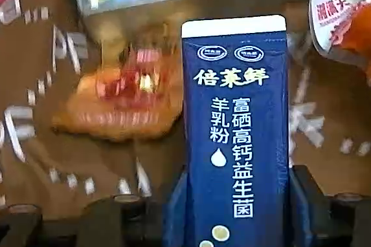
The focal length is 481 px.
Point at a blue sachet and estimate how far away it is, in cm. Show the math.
Position in the image: (235, 131)
Edge pixels: (186, 164), (288, 162)
Size in the image = sqrt((288 - 186)^2 + (164 - 162)^2) = 102 px
Real size: about 2.9 cm
Depth = focal length * real size / size in the image = 481 * 2.9 / 102 = 13.7 cm
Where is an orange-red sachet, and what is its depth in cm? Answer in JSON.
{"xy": [121, 100], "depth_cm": 22.8}
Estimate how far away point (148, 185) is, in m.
0.19
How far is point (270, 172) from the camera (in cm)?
13.1
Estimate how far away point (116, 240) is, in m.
0.08
